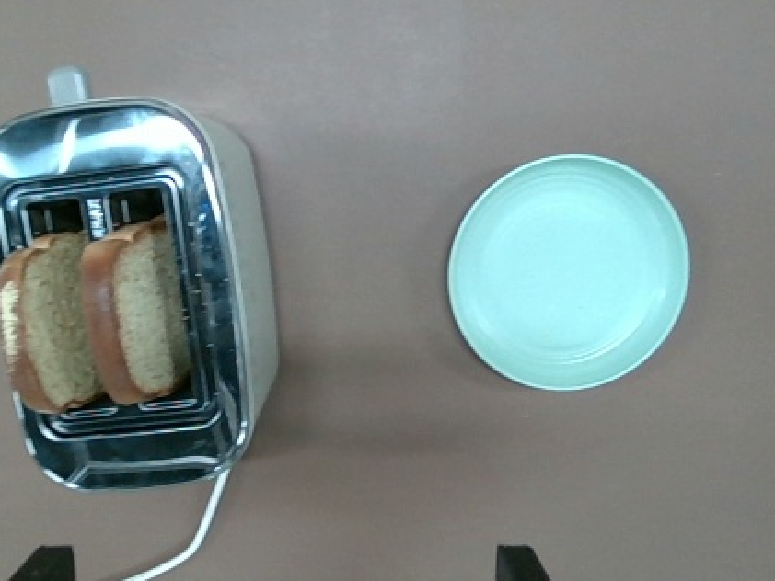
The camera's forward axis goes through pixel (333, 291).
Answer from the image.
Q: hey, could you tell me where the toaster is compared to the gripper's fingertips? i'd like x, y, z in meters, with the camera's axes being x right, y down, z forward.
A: -0.137, -0.139, 0.267
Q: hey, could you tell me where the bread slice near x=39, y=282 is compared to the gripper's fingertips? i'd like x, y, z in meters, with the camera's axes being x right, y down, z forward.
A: -0.162, -0.067, 0.254
